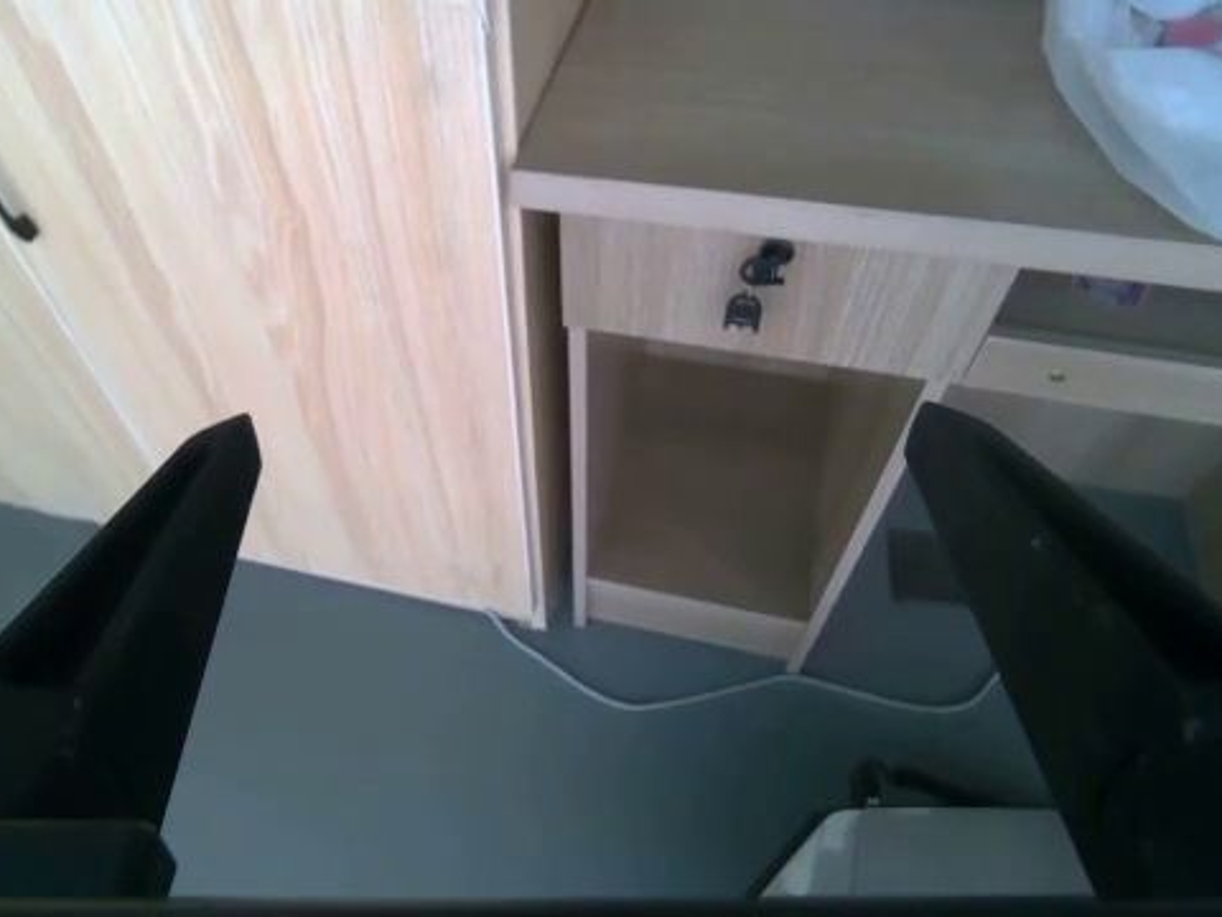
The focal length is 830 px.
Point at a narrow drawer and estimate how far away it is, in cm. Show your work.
Location: (871, 309)
Opposite edges: (565, 269), (986, 325)
Apparent span = sqrt((986 - 565)**2 + (325 - 269)**2) = 425 px
Actual span ~ 29.5 cm
Depth = focal length * actual span / apparent span = 830 * 29.5 / 425 = 57.6 cm
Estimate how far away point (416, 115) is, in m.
0.516
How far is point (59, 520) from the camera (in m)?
1.201
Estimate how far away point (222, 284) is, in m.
0.673
